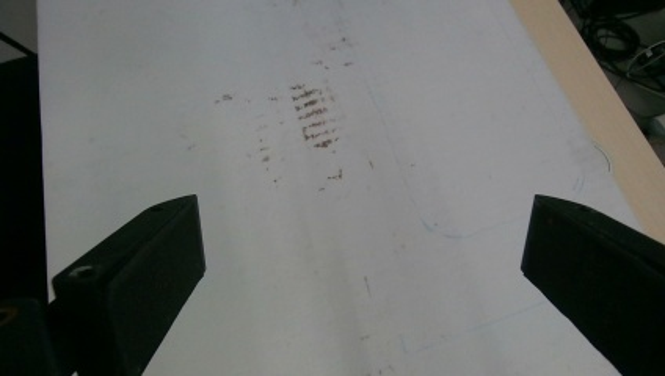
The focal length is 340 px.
Measured from the camera, the spot at <501, 179> is 12.5 inches away.
The distance from the camera to the spot at <455, 212> is 12.0 inches.
From where the picture was taken, the spot at <529, 179> is about 12.6 inches away.
